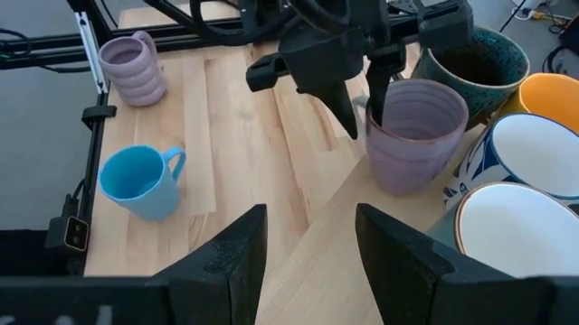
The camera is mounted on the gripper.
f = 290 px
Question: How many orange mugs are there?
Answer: There is one orange mug.

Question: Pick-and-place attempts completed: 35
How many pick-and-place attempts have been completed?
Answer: 35 pick-and-place attempts have been completed.

Question: How far is the raised board seen at (x=329, y=242) from the end of the gripper fingers?
Answer: 207 mm

Question: Estimate the straight-line distance from the gripper tips to the dark teal mug seen at (x=475, y=63).
Answer: 340 mm

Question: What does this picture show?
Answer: A black robot gripper holds a purple mug over a wooden surface, with several other colourful mugs around it.

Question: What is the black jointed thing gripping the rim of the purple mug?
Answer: A robot gripper

